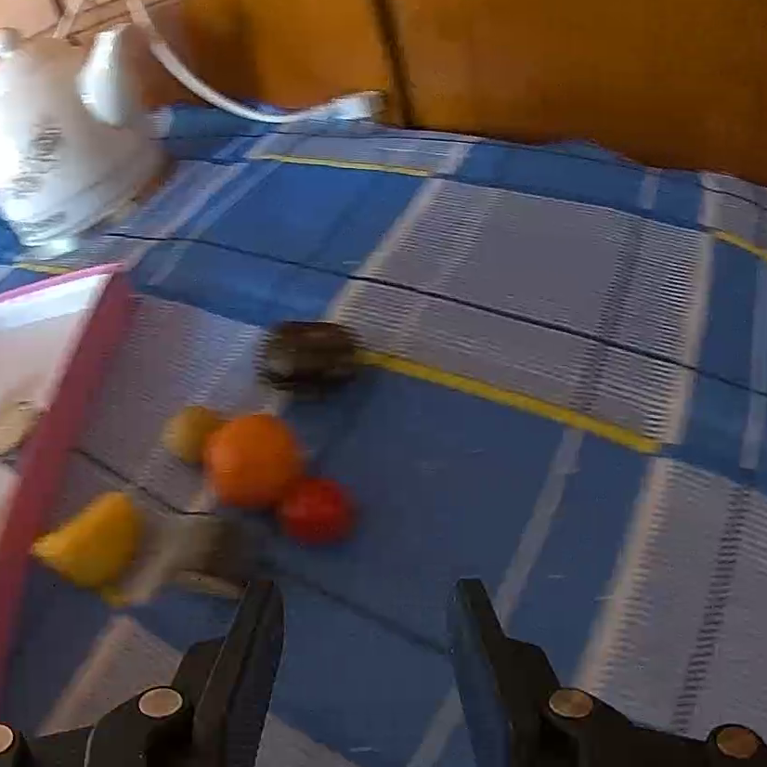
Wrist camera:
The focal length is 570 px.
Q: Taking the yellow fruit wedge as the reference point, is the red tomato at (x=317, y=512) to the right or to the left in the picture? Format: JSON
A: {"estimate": "right"}
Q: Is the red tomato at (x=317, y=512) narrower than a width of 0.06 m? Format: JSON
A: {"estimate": true}
